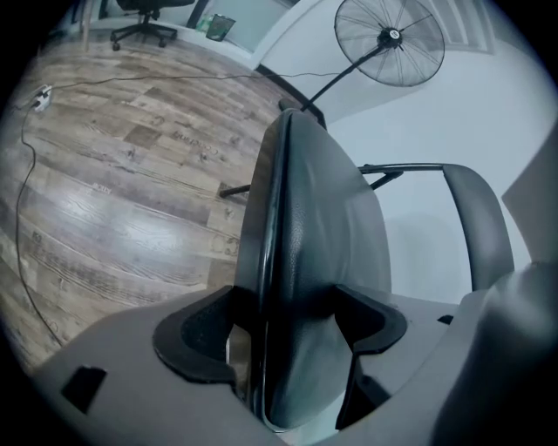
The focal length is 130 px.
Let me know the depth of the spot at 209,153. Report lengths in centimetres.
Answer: around 46.8 centimetres
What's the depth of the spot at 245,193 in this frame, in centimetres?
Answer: around 53.4 centimetres
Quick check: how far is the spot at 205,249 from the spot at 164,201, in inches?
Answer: around 8.1 inches
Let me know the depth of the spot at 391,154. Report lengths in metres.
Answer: around 0.604 metres
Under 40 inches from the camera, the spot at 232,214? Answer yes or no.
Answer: yes
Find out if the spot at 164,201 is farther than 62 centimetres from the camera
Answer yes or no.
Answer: no
